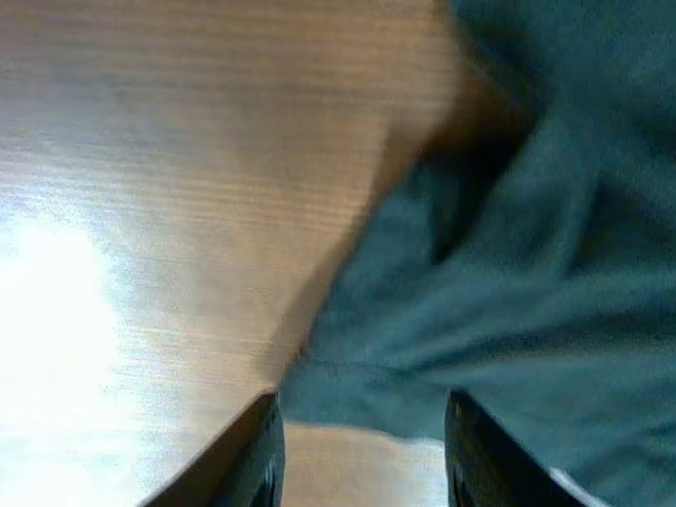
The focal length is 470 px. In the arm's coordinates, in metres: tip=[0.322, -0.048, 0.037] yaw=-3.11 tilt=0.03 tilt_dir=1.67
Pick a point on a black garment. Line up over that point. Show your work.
Black garment: pixel (583, 278)
Where the gripper would land: (364, 293)
Gap right in the picture ≈ 0.060 m
Gap up in the picture ≈ 0.008 m
Picture right, in the arm's axes = (cos(yaw), sin(yaw)) = (cos(-3.11), sin(-3.11)) = (-1.000, -0.032)
Picture up, in the arm's axes = (-sin(yaw), cos(yaw)) = (0.032, -1.000)
Move = gap right × picture right + gap up × picture up = 0.060 × (-1.000, -0.032) + 0.008 × (0.032, -1.000) = (-0.060, -0.010) m
Target = tip + move = (0.322, -0.048) + (-0.060, -0.010) = (0.262, -0.058) m
Length of the move = √((-0.060)² + (-0.010)²) = 0.061 m
Lined up to begin with (within 0.02 m)? 0.061 ≥ 0.02, so no
